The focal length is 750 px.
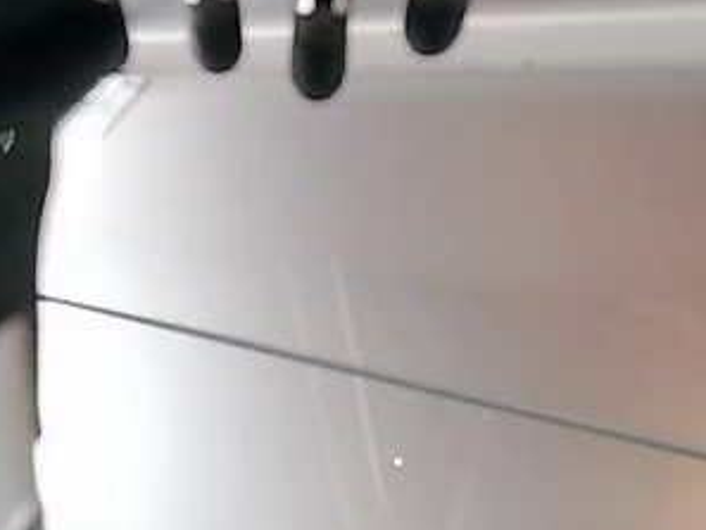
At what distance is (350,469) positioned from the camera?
58.5 cm

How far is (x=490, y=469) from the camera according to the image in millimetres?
565

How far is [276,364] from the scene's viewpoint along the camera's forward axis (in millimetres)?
669

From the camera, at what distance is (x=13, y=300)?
0.070 meters

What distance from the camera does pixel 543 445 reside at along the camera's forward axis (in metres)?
0.572

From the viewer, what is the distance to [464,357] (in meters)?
0.635

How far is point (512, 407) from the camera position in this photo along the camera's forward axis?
59.7cm

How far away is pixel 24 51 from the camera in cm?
5.7
